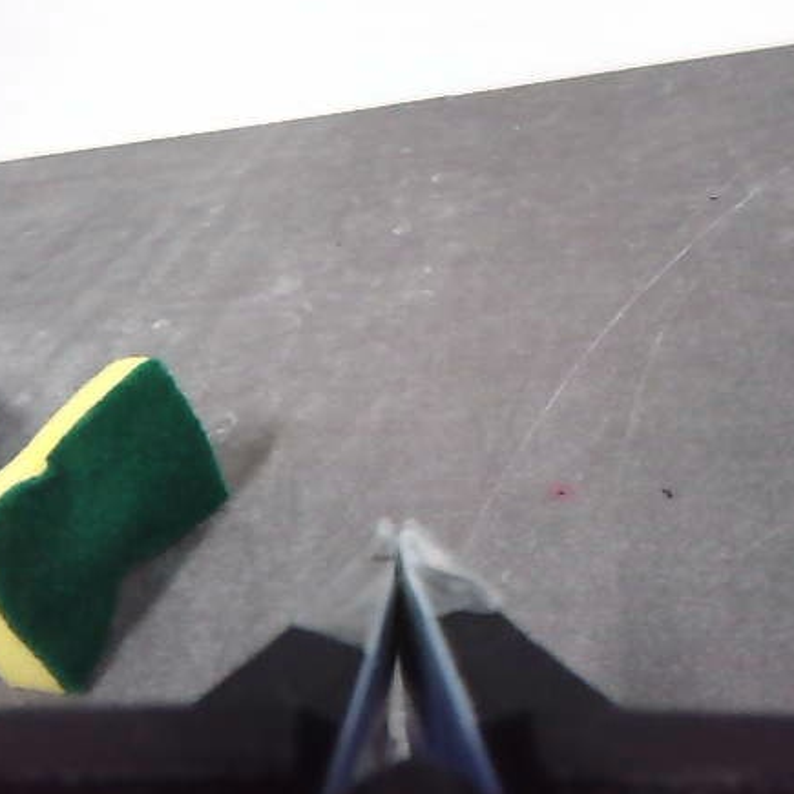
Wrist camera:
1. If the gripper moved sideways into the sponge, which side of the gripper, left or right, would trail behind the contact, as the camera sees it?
right
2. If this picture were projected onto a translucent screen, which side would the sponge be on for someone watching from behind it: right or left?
right
